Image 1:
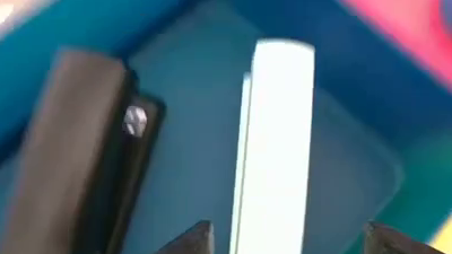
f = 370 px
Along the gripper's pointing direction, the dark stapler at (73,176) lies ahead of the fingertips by 34 mm.
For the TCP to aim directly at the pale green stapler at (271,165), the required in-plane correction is 2 mm to the left and 3 mm up.
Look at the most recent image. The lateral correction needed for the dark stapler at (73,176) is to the left.
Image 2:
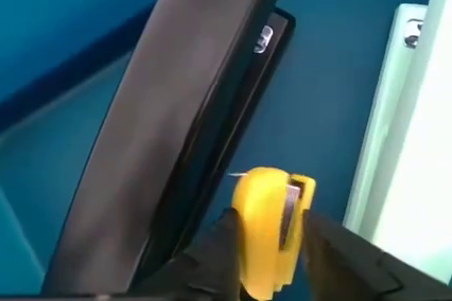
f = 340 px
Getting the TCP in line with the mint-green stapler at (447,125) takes 54 mm to the right and 30 mm up.
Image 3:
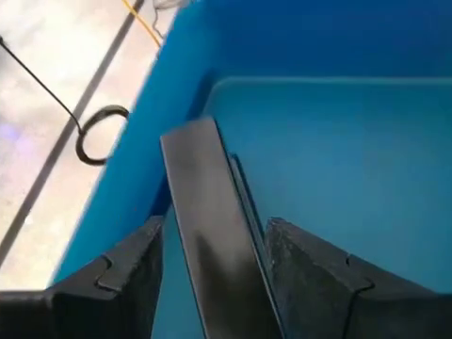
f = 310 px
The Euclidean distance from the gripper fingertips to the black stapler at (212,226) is 16 mm.
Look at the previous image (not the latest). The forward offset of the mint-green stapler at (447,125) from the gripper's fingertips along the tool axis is 5 mm.
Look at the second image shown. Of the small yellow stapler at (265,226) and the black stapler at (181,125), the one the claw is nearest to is the small yellow stapler.
